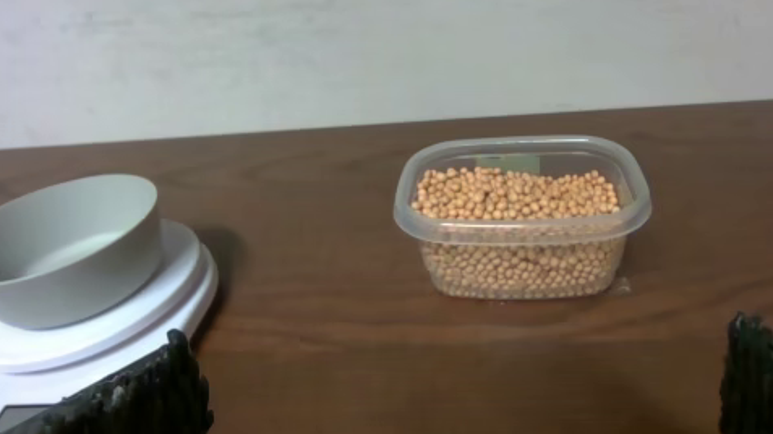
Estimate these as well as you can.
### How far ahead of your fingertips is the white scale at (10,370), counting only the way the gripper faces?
~15.5cm

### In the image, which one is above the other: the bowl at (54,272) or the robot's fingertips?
the bowl at (54,272)

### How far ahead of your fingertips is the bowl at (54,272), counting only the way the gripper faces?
~16.4cm

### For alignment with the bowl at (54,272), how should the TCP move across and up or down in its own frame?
left by 21.4cm, then down by 8.2cm

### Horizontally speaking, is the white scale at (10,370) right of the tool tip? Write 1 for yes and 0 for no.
0

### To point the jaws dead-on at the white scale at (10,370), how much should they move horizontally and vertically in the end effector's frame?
left by 25.1cm, then down by 14.2cm

